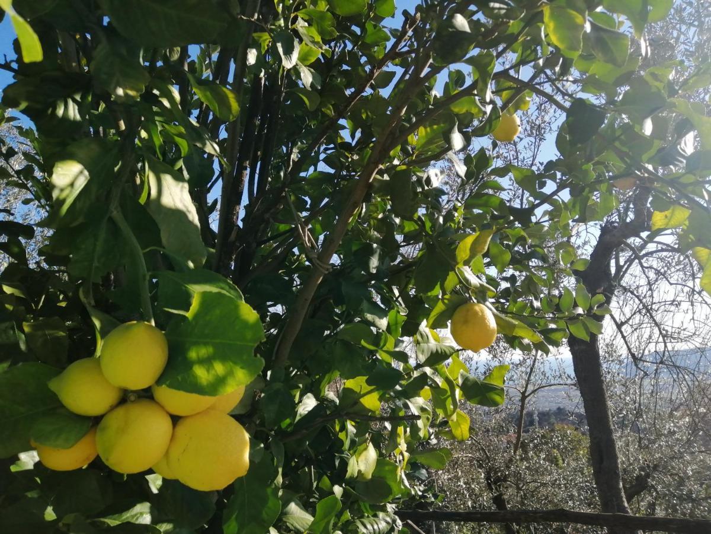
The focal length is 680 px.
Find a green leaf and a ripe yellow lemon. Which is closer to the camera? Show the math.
Green leaf: pixel (174, 211), depth ≈ 65.3 cm
Ripe yellow lemon: pixel (208, 451), depth ≈ 56.8 cm
Depths: 56.8 < 65.3
Closer: ripe yellow lemon
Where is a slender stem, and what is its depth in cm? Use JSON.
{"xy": [141, 264], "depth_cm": 58.5}
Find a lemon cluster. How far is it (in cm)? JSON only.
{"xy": [147, 418], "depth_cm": 55.1}
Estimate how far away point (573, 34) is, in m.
0.66
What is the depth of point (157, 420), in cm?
55.7
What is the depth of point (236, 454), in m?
0.60
